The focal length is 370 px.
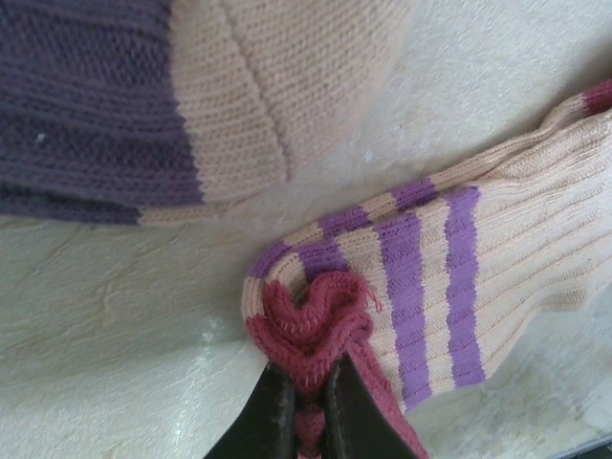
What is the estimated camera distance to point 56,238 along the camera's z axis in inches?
2.80

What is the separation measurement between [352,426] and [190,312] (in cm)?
5.0

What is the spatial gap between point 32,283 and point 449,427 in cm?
19.0

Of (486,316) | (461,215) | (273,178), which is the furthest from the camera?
(486,316)

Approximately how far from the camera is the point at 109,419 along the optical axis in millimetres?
94

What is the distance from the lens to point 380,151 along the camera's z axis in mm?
94

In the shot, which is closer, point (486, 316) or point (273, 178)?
point (273, 178)

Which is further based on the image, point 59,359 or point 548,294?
point 548,294

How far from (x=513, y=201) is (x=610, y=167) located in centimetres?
4.1

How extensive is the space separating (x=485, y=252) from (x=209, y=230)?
0.284 ft

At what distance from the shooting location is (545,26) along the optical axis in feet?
0.329

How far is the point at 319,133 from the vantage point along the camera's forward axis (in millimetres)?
57

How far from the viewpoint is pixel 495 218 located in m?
0.114

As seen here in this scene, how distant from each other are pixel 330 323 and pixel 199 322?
0.033 m

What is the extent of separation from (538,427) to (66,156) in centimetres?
30.2

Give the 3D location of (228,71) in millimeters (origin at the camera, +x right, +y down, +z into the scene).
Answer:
(-10, -21, 49)

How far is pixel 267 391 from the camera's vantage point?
0.068 m

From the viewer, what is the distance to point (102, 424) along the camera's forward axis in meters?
0.094

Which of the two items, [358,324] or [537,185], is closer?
[358,324]

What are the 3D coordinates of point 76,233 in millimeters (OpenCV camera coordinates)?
(-44, 1, 72)

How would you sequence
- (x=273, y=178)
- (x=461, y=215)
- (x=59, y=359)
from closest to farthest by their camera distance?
(x=273, y=178), (x=59, y=359), (x=461, y=215)

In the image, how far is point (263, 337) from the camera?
0.082 meters

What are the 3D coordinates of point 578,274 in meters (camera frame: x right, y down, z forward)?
(0.113, 0.020, 0.151)
